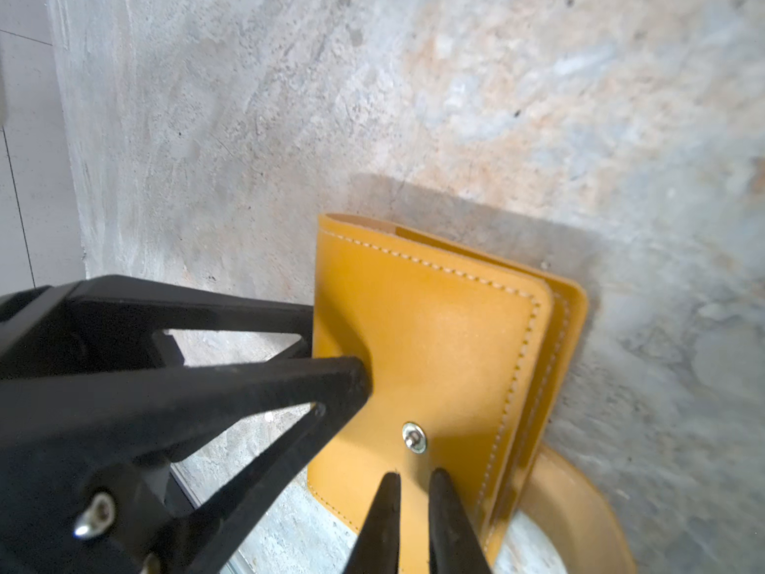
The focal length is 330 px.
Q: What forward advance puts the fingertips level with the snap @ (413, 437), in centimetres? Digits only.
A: 0.6
